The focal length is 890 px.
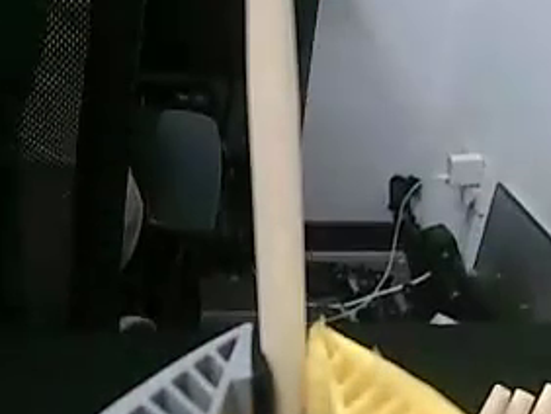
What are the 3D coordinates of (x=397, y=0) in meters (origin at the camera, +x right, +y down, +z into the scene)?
(0.200, -0.338, 1.441)

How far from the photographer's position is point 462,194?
1.415 meters

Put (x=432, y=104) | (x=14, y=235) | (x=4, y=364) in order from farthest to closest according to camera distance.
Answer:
(x=432, y=104)
(x=14, y=235)
(x=4, y=364)

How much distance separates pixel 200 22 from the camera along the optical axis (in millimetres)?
1422

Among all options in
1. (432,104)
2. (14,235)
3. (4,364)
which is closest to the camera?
(4,364)

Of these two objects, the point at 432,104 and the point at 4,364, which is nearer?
the point at 4,364

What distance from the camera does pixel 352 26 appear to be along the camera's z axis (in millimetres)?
1469

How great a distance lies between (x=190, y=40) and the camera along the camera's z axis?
144.1cm

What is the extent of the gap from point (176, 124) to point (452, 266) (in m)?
0.682

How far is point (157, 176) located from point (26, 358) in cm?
33.1

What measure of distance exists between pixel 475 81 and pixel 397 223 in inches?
12.73

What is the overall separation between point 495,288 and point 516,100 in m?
0.284

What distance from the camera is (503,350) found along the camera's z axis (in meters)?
0.504

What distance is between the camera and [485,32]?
134.0 centimetres

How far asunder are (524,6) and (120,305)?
0.807m

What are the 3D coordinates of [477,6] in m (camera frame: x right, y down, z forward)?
(0.314, -0.311, 1.358)

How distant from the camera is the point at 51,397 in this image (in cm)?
44.7

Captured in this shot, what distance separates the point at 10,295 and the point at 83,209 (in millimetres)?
78

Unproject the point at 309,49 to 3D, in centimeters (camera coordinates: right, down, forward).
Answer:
(5.5, -25.4, 142.3)

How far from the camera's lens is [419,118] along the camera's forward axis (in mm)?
1520

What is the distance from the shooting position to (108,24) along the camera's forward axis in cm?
51.3

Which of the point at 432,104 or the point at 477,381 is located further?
the point at 432,104

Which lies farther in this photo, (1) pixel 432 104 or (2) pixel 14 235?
(1) pixel 432 104
